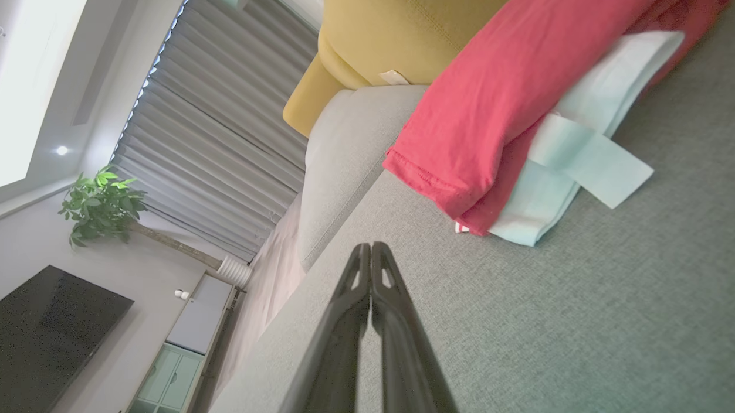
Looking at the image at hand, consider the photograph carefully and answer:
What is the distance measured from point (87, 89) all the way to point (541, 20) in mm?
4197

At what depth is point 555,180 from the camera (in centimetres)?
16.5

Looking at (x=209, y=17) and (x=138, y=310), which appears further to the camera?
(x=209, y=17)

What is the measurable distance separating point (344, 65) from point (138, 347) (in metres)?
2.741

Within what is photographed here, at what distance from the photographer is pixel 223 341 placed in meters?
2.760

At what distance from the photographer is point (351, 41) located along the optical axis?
39.98 inches

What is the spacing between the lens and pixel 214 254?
152.29 inches

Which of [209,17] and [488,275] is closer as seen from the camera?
[488,275]

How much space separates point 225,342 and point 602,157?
126.15 inches

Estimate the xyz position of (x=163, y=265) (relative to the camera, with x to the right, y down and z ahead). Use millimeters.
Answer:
(-2266, 658, 3142)

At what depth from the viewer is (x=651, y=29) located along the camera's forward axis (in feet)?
0.479

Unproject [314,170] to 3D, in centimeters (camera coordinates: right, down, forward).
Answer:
(-19.7, -13.5, 109.4)

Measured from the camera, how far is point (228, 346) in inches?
96.46

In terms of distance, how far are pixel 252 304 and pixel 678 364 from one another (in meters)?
2.874

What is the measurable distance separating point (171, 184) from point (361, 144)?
3894mm

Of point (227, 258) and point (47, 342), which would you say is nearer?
point (47, 342)

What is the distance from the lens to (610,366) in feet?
0.370

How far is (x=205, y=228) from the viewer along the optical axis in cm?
398.7

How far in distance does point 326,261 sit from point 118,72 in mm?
4176

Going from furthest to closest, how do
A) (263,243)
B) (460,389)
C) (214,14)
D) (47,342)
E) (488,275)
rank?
(263,243), (214,14), (47,342), (488,275), (460,389)

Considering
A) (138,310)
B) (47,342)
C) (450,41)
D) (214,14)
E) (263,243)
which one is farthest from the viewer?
(263,243)

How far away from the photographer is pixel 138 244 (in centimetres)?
315.4

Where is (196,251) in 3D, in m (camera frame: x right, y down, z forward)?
(-2.043, 0.534, 3.412)
